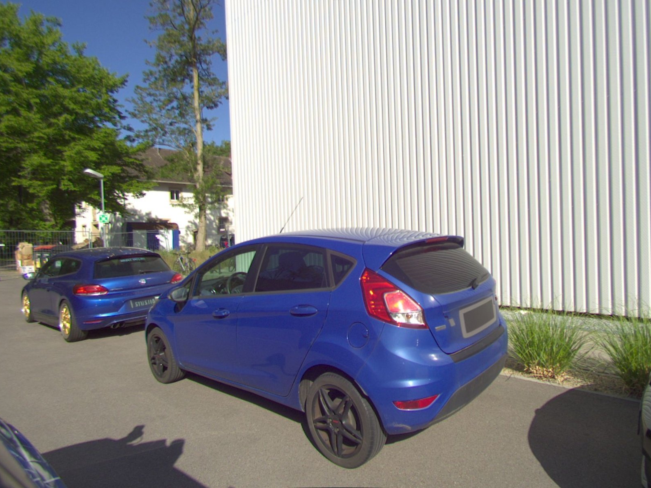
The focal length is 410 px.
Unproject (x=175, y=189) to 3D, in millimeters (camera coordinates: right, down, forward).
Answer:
(-16064, -5736, 44343)

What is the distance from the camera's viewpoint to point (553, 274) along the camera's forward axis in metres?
5.79

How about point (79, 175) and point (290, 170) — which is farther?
point (79, 175)

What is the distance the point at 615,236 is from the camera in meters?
5.27

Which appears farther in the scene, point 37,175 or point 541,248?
point 37,175

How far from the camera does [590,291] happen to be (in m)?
5.48

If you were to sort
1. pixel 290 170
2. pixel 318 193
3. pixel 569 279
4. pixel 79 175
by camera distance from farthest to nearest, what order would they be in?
pixel 79 175
pixel 290 170
pixel 318 193
pixel 569 279

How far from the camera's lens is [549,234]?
228 inches

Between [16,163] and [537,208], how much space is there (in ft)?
84.1

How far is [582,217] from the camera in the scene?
18.0ft

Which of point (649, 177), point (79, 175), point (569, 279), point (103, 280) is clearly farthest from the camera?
point (79, 175)

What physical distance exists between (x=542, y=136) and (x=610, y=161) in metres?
0.94

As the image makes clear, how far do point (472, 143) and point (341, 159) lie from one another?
9.58 ft

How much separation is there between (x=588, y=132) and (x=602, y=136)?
7.3 inches

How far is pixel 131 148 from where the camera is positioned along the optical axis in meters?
25.2

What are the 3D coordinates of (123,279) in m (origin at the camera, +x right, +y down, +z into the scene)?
(-3.04, 0.52, 6.27)

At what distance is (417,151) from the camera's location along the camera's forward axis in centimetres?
732

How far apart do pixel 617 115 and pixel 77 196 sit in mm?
29252

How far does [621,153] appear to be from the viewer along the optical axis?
203 inches

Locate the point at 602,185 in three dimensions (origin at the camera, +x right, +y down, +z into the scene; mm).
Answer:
(3720, -761, 5295)

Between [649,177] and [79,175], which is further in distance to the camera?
[79,175]

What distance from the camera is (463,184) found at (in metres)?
6.72

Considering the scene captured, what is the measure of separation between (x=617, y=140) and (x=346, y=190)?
15.6ft
